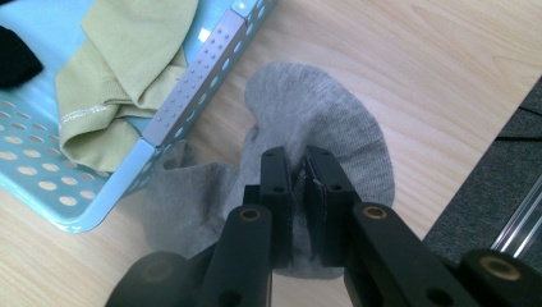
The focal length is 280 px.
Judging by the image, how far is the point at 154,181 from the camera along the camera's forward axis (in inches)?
7.32

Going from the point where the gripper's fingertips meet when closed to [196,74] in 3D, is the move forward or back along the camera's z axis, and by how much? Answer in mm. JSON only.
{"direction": "forward", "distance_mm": 27}

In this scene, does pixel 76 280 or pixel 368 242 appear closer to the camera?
pixel 368 242

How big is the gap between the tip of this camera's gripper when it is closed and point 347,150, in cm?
2.9

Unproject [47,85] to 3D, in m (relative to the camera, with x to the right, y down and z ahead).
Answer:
(-0.184, -0.056, 0.228)

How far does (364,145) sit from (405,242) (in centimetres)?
6.9

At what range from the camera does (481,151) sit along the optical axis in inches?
8.40

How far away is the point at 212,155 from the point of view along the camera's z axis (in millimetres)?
225

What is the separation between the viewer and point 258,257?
55mm

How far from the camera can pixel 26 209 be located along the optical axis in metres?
0.236

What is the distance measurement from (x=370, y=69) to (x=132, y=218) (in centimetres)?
22.7

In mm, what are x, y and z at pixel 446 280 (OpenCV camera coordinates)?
(31, 22, 48)

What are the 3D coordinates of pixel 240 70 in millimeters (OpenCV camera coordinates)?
(-23, -65, 221)

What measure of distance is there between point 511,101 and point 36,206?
0.323m

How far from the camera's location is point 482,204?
86.3 cm

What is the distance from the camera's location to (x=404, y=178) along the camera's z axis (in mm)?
218

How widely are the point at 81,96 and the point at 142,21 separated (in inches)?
2.91

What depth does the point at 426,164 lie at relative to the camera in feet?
0.710

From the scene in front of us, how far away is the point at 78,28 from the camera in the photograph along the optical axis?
0.226 m

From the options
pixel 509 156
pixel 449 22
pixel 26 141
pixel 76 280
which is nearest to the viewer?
pixel 26 141

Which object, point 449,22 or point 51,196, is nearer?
point 51,196

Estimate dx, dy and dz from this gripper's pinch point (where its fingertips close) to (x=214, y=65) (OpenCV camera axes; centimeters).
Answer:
(-3.7, -5.1, 2.8)

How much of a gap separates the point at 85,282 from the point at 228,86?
0.206 meters

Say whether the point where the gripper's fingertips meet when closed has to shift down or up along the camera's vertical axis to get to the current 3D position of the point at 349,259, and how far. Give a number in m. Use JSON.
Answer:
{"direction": "down", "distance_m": 0.023}

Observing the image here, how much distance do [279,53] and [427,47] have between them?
114mm

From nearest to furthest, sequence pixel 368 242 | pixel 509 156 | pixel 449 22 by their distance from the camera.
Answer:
pixel 368 242 → pixel 449 22 → pixel 509 156

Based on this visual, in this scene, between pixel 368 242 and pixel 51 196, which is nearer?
pixel 368 242
